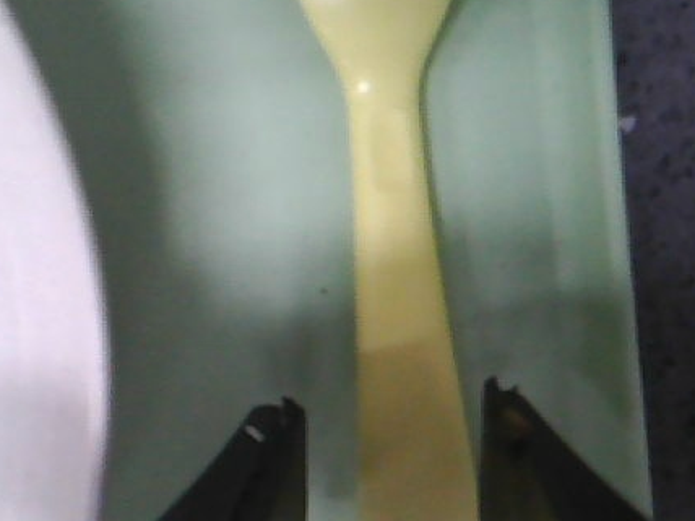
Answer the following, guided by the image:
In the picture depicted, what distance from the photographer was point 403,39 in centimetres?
12.9

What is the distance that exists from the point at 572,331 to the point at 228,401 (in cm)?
6.0

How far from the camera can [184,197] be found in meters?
0.136

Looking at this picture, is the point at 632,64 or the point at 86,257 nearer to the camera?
the point at 86,257

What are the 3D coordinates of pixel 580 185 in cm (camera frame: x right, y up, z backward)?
(3.9, 1.3, -13.3)

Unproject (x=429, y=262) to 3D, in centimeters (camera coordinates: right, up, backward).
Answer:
(1.4, 0.0, -13.2)

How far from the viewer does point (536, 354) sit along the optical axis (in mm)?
137

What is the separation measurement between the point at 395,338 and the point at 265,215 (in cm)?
3.0

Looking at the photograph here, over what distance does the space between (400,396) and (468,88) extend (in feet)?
0.174

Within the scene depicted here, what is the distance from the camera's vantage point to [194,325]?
0.138 metres

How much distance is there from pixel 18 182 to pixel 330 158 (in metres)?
0.048

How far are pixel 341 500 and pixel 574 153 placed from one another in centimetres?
7.2

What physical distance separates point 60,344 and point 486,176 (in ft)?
0.240

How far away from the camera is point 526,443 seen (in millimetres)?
96

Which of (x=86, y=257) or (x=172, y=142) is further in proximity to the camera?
(x=172, y=142)

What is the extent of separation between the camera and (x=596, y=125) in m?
0.131

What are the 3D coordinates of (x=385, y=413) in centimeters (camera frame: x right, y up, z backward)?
(0.6, -2.5, -13.3)

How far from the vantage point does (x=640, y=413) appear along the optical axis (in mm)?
136

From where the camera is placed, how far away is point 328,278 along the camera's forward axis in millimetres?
137

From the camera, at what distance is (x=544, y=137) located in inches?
5.27
